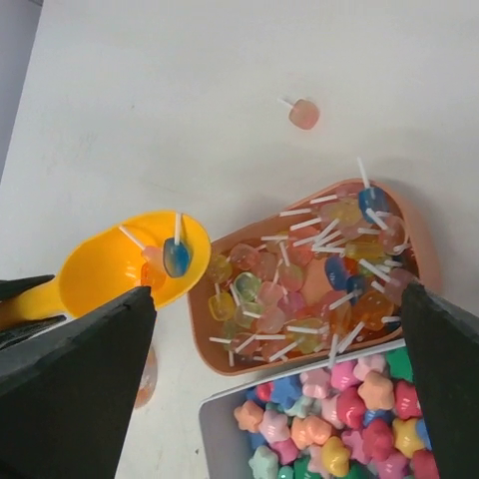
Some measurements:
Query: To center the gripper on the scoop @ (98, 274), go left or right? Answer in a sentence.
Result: Relative to the gripper, the scoop @ (98, 274) is on the left.
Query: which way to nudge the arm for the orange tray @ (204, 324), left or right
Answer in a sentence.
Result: To grasp the orange tray @ (204, 324), the jaws have to slide left.
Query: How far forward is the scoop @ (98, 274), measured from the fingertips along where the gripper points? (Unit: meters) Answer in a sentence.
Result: Only counting the approach direction, the scoop @ (98, 274) is forward of the fingertip plane by 0.085 meters.
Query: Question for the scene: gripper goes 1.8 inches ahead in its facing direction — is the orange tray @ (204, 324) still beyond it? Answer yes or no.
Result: yes
